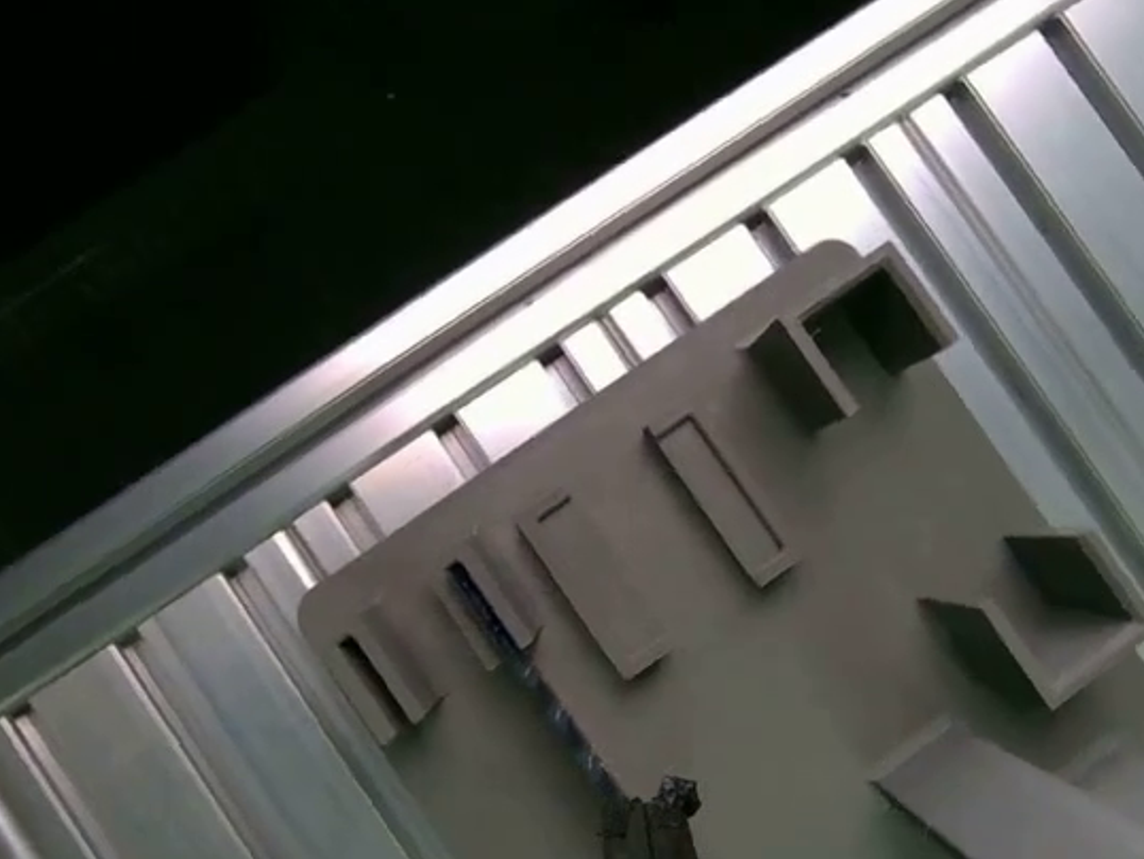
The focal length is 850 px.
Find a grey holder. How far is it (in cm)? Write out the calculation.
Location: (1062, 615)
Edges: (971, 667), (1114, 562)
Size in pixels = √((1114 - 971)² + (667 - 562)²) = 177 px
True size ≈ 4.9 cm
Depth = focal length · true size / size in pixels = 850 · 4.9 / 177 = 23.5 cm
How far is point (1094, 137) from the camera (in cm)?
27.3
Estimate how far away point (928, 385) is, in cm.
26.2
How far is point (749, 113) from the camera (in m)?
0.269
